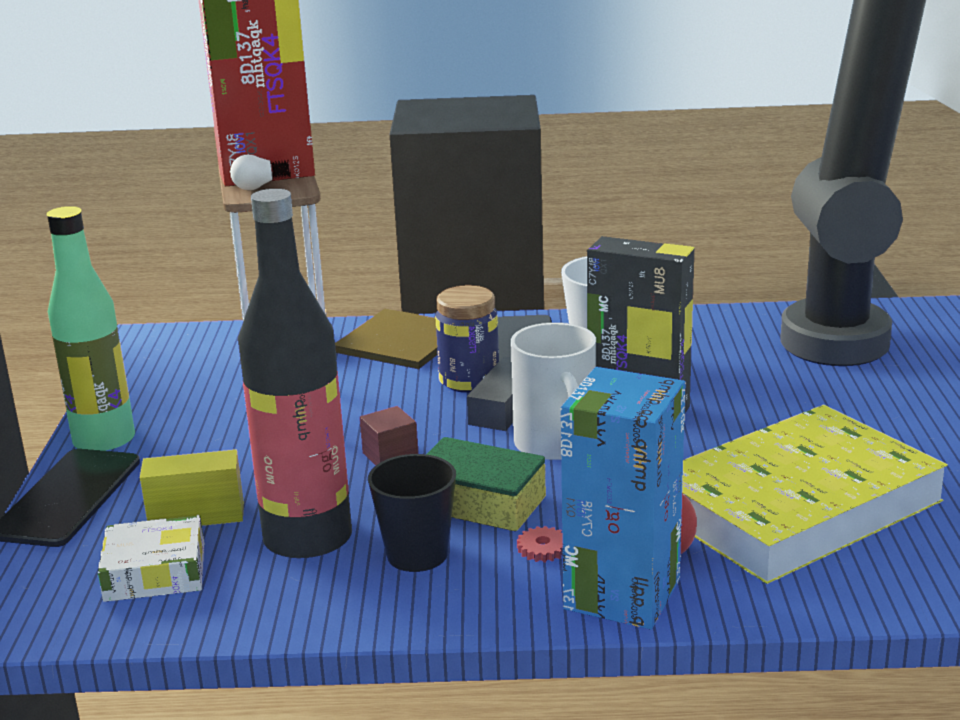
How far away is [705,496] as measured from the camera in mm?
1115

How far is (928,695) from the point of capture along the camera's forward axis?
7.419 ft

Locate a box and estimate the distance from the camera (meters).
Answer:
(642, 307), 1.269 meters

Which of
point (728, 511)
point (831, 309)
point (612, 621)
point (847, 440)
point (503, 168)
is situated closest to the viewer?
point (612, 621)

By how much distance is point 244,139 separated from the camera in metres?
1.206

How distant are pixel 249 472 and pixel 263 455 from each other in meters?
0.172

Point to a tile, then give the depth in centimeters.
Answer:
(393, 339), 148.9 centimeters

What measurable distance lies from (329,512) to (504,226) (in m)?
1.652

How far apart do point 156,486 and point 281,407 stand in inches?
6.48

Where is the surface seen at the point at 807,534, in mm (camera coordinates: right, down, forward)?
(259, 138, 1072)

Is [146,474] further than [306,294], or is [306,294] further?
[146,474]

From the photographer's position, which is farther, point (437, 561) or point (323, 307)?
point (323, 307)

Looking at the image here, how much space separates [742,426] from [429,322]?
0.399m

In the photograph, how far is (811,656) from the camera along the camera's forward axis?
1.003 metres

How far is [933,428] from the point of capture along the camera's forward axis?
1.279m

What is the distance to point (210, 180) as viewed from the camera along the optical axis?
5.021 meters

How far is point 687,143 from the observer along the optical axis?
5.216 metres

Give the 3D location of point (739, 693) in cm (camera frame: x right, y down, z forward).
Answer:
(43.7, 56.1, 228.4)

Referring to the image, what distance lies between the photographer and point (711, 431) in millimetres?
1290
